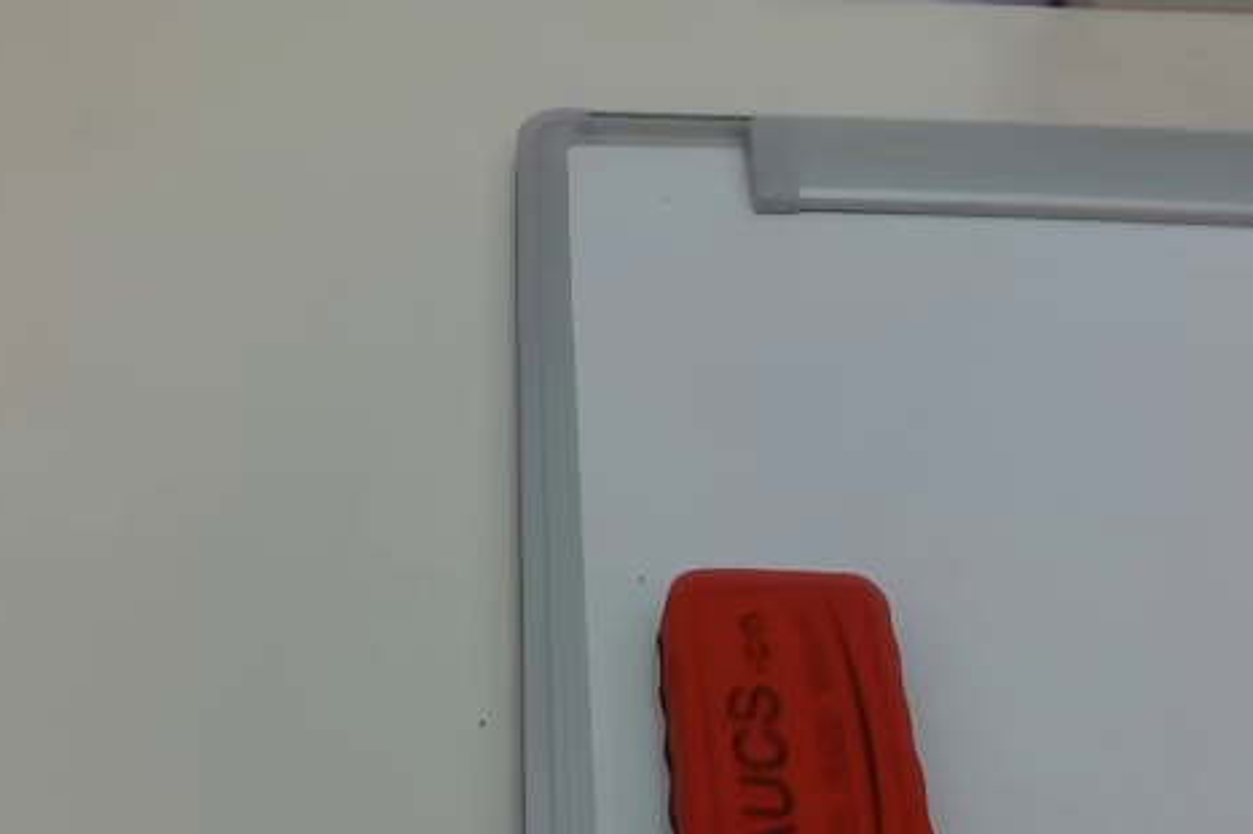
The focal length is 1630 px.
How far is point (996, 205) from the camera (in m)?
0.55
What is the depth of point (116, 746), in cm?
41.3
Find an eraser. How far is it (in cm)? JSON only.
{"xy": [795, 779], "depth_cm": 38.6}
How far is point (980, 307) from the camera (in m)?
0.52
